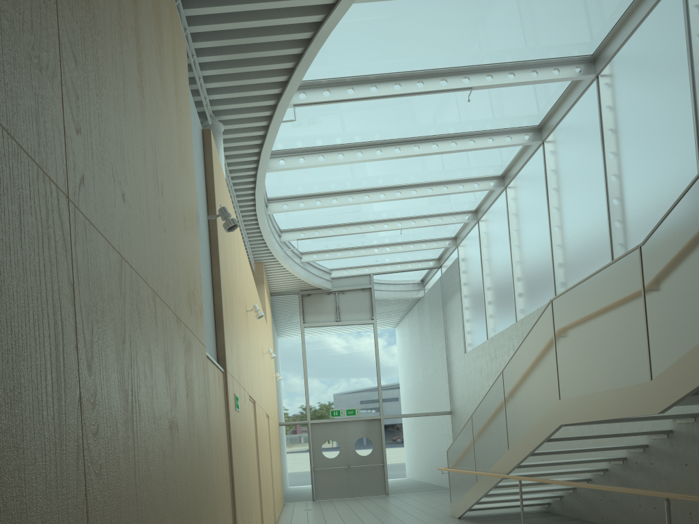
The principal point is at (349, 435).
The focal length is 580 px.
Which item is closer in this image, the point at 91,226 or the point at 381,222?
the point at 91,226

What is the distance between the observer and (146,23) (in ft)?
8.88

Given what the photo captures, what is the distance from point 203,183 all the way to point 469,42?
421 centimetres

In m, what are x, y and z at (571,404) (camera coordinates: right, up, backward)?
(2.09, 0.29, -5.46)

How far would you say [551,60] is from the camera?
741 centimetres

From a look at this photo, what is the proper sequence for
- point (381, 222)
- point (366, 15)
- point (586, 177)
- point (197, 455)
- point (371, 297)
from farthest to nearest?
point (371, 297) → point (381, 222) → point (586, 177) → point (366, 15) → point (197, 455)

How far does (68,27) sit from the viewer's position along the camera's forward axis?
1.68m

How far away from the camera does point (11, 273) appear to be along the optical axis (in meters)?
1.24

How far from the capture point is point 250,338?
772cm

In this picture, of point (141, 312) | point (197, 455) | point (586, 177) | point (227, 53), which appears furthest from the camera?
point (586, 177)

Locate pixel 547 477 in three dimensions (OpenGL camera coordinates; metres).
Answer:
(3.37, -0.72, -9.90)

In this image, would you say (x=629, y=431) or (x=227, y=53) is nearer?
(x=227, y=53)

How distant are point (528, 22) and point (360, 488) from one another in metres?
11.1

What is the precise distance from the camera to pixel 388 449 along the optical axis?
15771 mm

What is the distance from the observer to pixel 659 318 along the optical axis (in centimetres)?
410

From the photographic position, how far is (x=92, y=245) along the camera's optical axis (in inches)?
69.1

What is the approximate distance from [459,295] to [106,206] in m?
13.2

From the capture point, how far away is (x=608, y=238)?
755cm

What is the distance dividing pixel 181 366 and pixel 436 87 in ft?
20.6

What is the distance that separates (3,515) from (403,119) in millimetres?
8760

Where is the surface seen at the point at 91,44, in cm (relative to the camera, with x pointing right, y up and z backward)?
(-83, 127, -187)

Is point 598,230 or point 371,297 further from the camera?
point 371,297

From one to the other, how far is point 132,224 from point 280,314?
13.7m
